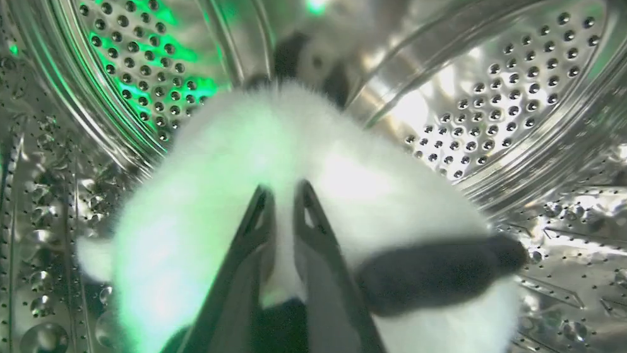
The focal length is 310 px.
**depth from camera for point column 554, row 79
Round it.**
29 cm

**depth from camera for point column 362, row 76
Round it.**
29 cm

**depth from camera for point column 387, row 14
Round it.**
26 cm

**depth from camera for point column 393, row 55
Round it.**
28 cm

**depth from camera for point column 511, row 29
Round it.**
27 cm

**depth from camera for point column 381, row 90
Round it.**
30 cm

